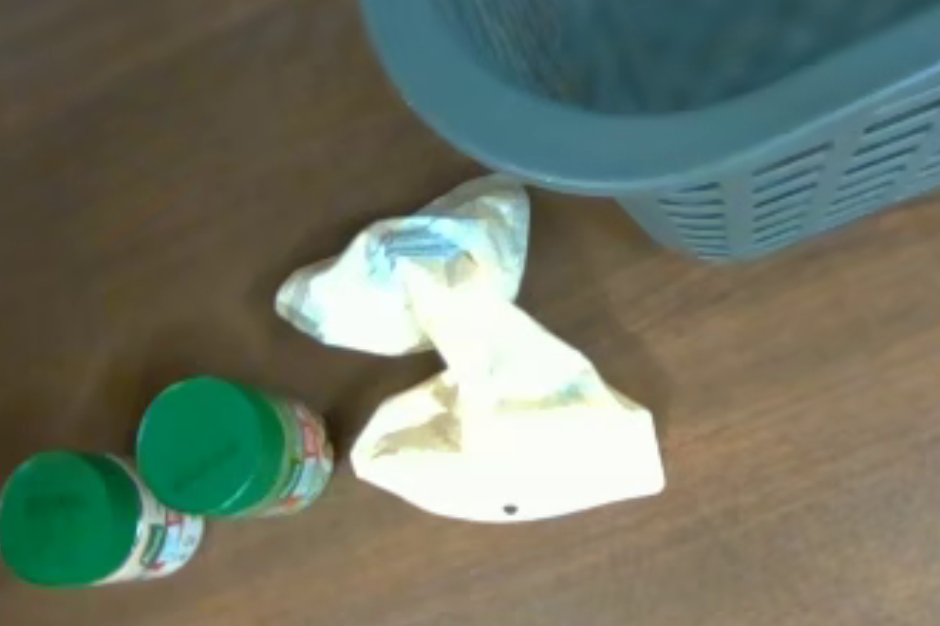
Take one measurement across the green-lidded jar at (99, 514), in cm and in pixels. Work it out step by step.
Actual size: about 6.1 cm
Opposite edges: (99, 456), (99, 581)
Size in pixels = 581 - 456 = 125 px
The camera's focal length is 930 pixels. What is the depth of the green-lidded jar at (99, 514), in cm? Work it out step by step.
Depth = focal length * actual size / size in pixels = 930 * 6.1 / 125 = 45.4 cm
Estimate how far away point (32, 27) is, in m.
0.592
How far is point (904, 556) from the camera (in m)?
0.441
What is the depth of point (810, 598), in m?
0.448
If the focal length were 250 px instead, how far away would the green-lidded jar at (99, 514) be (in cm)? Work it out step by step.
Depth = focal length * actual size / size in pixels = 250 * 6.1 / 125 = 12.2 cm
